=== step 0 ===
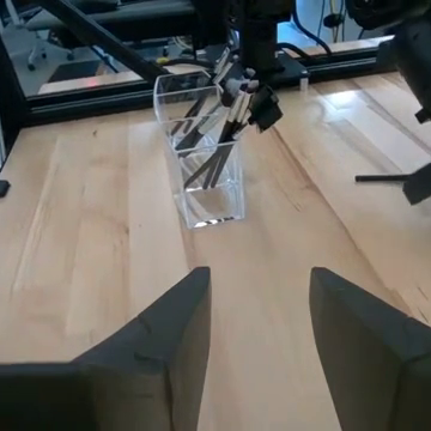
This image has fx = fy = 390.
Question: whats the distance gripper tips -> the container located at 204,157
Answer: 239 mm

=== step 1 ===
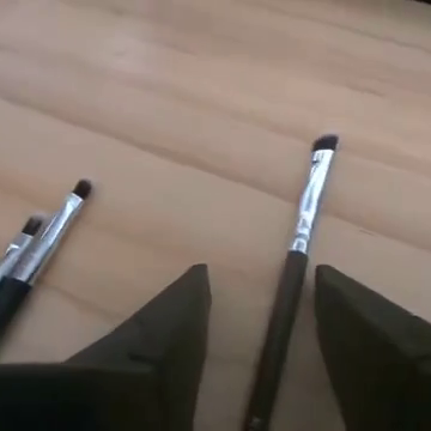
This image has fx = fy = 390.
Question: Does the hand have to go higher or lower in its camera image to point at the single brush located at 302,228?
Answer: up

